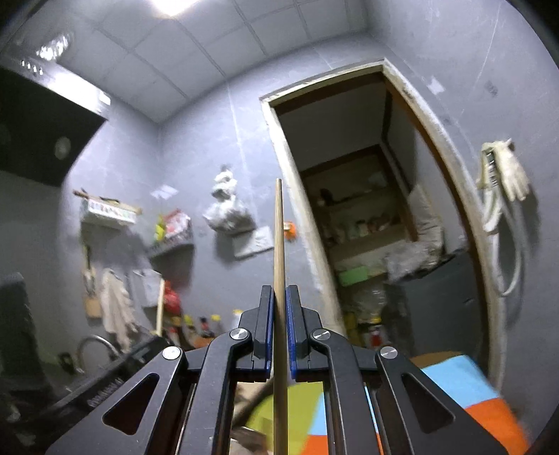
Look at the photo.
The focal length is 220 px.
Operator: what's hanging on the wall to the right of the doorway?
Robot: A pale glove and a looped white hose or cord are hanging there.
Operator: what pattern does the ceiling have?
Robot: It has a grid of square tiles or panels.
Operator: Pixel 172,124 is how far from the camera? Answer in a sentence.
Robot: Pixel 172,124 sits about 125cm away.
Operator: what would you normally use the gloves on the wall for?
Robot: protecting your hands
